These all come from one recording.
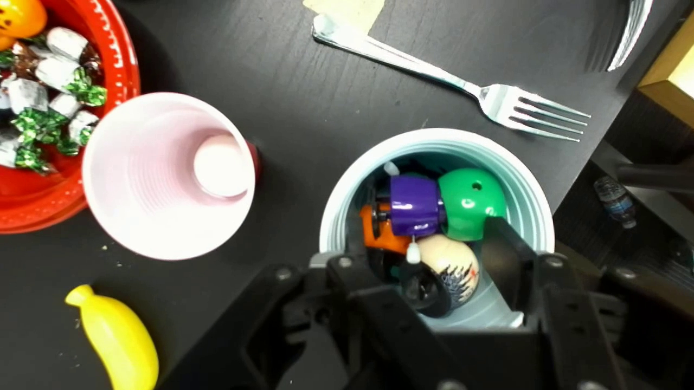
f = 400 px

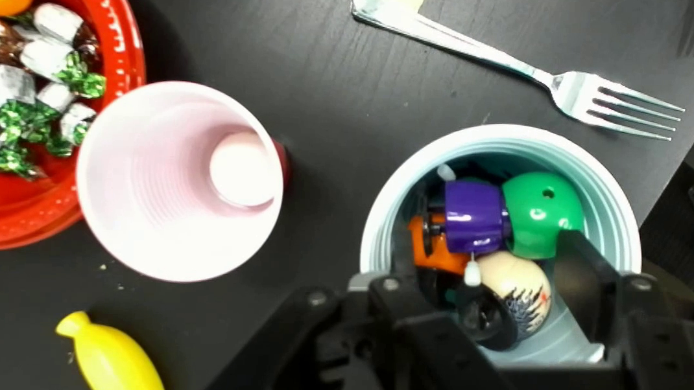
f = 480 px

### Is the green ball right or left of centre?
right

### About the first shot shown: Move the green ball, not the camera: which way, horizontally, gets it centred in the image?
left

